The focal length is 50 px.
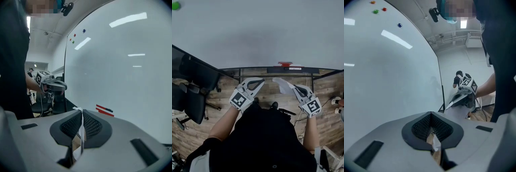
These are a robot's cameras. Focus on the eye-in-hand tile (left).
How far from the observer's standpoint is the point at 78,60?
0.37 meters

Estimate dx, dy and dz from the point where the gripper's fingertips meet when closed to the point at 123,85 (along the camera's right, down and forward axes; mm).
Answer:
(158, -53, 69)

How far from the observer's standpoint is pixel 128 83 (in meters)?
0.16

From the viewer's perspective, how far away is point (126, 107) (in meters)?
0.17

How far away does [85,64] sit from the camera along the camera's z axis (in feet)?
1.04

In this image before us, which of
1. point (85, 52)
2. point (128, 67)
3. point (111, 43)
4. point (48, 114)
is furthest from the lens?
point (48, 114)

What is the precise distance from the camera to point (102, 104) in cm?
25.1

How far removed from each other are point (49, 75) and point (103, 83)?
0.992 ft

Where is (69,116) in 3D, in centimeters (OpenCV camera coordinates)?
(-2.6, 5.0, 7.4)

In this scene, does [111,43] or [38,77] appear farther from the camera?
[38,77]

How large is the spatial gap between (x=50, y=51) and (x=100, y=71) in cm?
384.4

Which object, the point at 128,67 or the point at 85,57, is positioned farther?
the point at 85,57

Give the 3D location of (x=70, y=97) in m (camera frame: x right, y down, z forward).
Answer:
(-0.164, 0.120, 0.514)

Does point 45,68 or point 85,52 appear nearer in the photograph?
point 85,52

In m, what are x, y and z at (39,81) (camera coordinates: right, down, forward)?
(-0.248, -0.022, 0.211)

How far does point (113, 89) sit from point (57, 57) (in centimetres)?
244.9

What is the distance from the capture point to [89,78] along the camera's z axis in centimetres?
30.1

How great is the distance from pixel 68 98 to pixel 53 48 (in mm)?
3423

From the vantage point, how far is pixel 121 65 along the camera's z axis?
0.17m

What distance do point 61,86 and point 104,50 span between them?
0.891 ft

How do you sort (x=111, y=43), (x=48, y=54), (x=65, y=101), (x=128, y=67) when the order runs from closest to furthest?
(x=128, y=67) < (x=111, y=43) < (x=65, y=101) < (x=48, y=54)

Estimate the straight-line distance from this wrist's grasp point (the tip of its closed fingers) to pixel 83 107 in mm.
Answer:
283

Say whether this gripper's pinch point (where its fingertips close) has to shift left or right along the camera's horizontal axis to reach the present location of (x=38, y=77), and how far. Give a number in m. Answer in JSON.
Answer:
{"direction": "left", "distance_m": 0.244}

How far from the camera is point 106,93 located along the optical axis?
23.2 centimetres

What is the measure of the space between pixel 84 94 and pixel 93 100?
84 millimetres

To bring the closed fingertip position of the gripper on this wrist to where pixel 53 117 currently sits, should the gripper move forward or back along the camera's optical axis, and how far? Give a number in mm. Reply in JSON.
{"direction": "back", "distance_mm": 44}

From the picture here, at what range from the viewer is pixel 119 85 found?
187 millimetres
